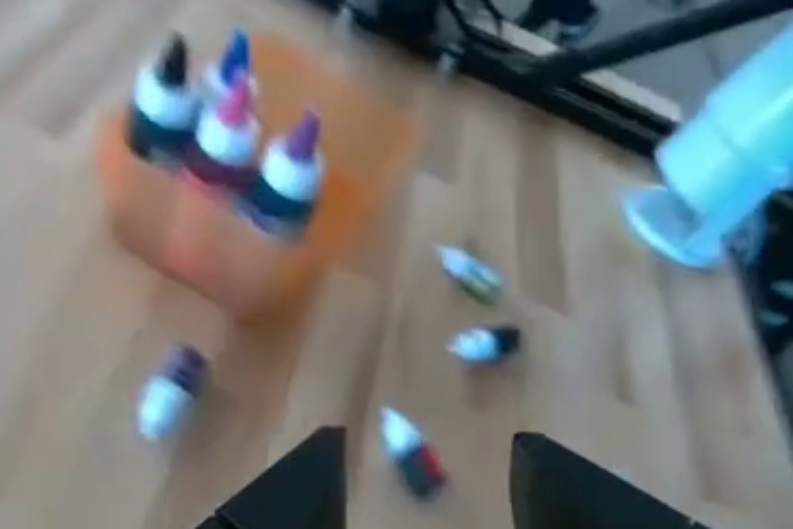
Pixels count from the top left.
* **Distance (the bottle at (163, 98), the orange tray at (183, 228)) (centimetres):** 6
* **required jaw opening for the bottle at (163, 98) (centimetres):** 3
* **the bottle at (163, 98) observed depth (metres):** 0.34
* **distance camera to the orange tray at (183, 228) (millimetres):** 365
